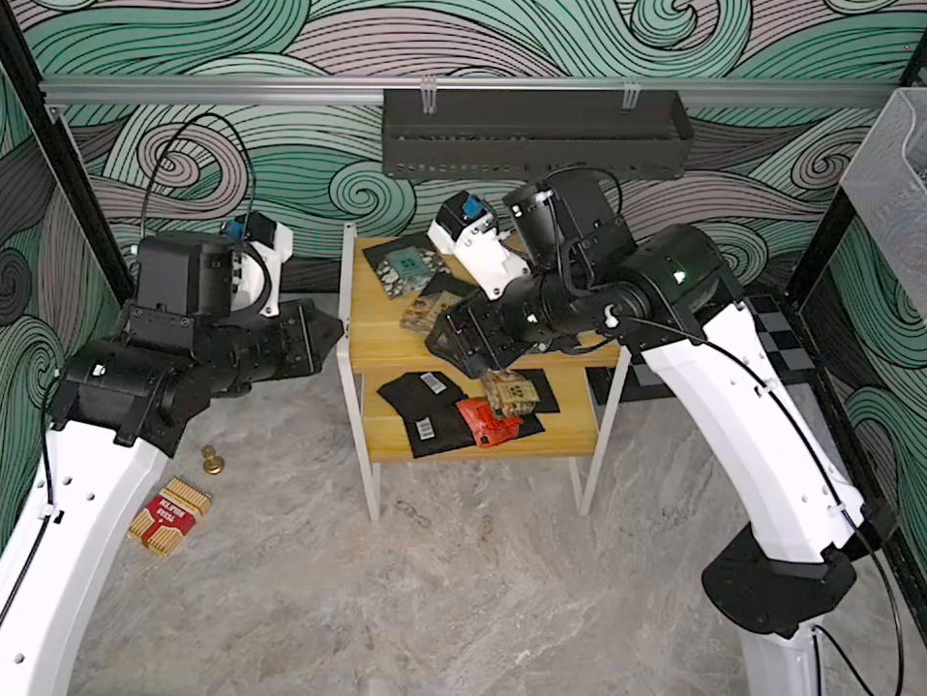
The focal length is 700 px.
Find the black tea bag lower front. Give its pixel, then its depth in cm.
(444, 428), 86.0 cm
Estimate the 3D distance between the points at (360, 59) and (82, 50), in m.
0.372
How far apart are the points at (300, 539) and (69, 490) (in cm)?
54.7
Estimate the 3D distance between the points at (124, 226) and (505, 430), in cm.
74.2
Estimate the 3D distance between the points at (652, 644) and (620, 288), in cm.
57.9
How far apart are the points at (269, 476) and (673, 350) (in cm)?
69.1
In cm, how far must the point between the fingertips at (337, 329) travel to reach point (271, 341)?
11.8
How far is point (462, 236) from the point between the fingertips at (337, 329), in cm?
17.7
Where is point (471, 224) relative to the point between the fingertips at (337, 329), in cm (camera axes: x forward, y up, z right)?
-10.6, 8.6, 12.8
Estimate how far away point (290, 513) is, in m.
0.971
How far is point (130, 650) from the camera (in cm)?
85.0
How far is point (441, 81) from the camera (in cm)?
96.6
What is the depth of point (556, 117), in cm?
97.5
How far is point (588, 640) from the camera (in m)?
0.858
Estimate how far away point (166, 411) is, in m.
0.462
